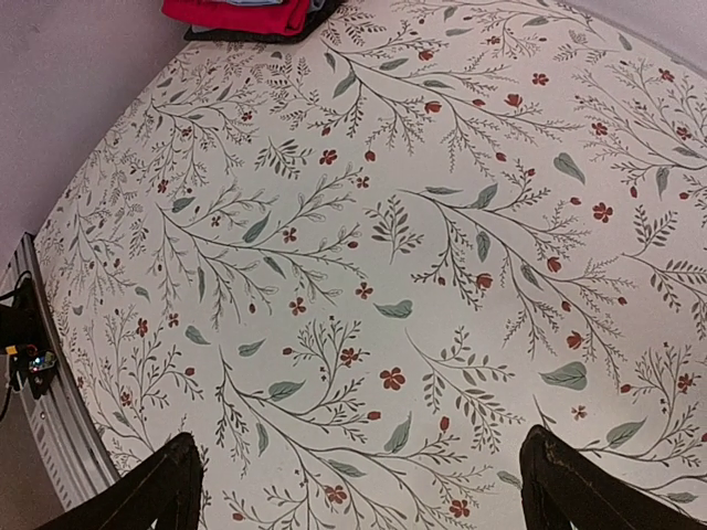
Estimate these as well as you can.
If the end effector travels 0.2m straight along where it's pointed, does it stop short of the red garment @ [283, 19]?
yes

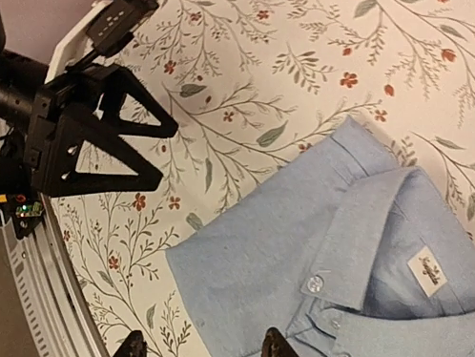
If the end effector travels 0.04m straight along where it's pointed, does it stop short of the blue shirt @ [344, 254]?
yes

